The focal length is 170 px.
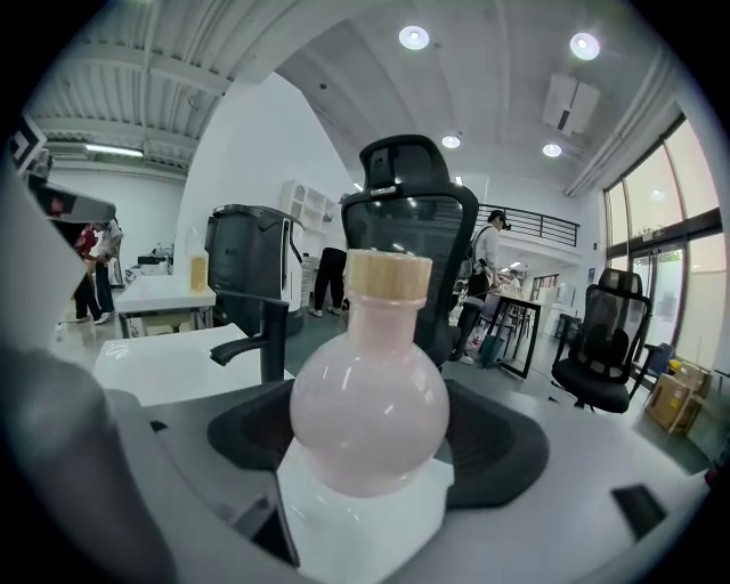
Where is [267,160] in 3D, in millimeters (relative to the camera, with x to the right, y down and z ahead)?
(-1383, -1855, 1784)

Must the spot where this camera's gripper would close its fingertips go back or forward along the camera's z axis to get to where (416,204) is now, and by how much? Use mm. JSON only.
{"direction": "forward", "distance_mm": 353}

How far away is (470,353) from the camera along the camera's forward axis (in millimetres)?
1781

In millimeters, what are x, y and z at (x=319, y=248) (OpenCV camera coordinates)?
(-874, -856, 2956)

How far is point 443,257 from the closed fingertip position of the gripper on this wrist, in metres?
0.468

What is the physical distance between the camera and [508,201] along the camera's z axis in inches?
162.10

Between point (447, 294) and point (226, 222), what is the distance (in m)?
1.434

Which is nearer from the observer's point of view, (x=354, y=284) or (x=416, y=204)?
(x=354, y=284)

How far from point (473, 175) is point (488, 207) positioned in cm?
120.0

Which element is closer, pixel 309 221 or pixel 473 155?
pixel 309 221

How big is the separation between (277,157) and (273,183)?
39.0 cm

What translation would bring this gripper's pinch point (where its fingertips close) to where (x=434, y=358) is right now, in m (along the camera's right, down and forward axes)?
(0.237, 0.169, 0.458)

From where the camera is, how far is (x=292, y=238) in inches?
50.17

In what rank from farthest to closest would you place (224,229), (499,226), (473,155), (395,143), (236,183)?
(473,155)
(236,183)
(499,226)
(224,229)
(395,143)

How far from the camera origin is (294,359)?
1.136 m

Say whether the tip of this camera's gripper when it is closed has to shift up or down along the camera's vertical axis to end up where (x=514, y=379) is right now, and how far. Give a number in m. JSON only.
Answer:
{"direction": "down", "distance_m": 0.743}

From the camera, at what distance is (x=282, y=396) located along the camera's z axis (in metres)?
0.063

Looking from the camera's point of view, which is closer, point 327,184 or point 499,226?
point 499,226

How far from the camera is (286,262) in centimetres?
126.6

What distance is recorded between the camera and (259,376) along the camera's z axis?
29.3 centimetres

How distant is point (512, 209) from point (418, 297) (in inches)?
254.68

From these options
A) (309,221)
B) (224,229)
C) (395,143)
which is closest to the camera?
(395,143)

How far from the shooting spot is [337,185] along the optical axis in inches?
120.35

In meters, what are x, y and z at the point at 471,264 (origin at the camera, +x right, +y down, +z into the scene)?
(0.965, -0.297, 1.457)

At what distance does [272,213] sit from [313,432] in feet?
4.431

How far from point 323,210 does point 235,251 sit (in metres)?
2.180

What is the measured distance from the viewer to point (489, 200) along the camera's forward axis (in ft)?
14.449
